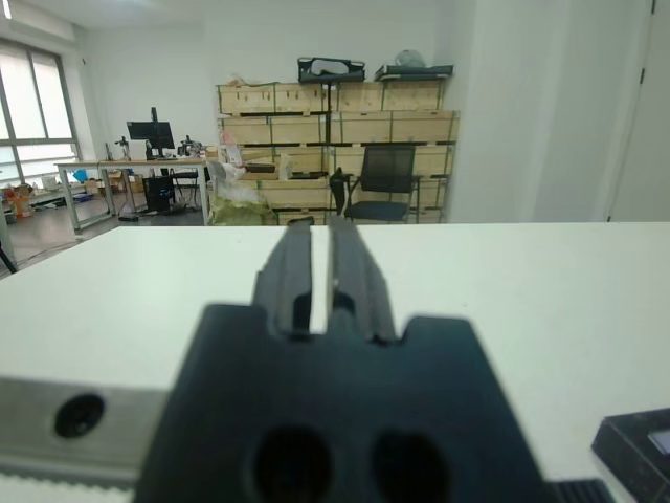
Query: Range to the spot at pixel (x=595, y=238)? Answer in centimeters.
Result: The range from the camera to the spot at pixel (x=595, y=238) is 59.6 cm.
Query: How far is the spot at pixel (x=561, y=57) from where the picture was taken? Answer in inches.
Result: The spot at pixel (x=561, y=57) appears at a camera distance of 88.9 in.
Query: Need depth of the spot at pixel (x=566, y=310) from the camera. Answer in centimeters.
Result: Along the camera's viewing axis, the spot at pixel (x=566, y=310) is 34.3 cm out.
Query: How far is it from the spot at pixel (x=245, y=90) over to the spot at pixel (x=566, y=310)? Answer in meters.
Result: Straight-line distance, the spot at pixel (x=245, y=90) to the spot at pixel (x=566, y=310): 2.685 m.
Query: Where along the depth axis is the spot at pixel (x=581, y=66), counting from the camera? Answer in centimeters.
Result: The camera sees the spot at pixel (x=581, y=66) at a depth of 224.2 cm.
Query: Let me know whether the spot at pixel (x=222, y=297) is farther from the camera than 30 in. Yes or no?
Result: No
